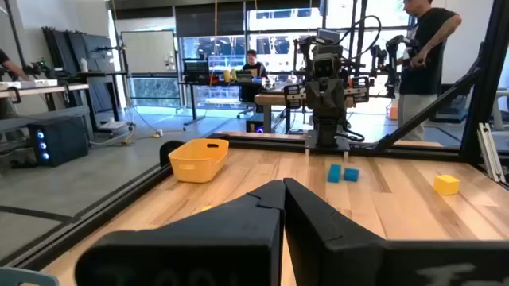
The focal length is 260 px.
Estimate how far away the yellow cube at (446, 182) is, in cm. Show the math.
Physical size ≈ 4.0 cm
Edges: (446, 175), (446, 195)
Size in the image = 195 − 175 = 20 px
Distance from the camera = focal length × physical size ÷ size in the image = 260 × 4.0 ÷ 20 = 52.0 cm
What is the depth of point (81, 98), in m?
3.41
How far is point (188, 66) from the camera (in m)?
4.37
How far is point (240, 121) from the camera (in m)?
4.64
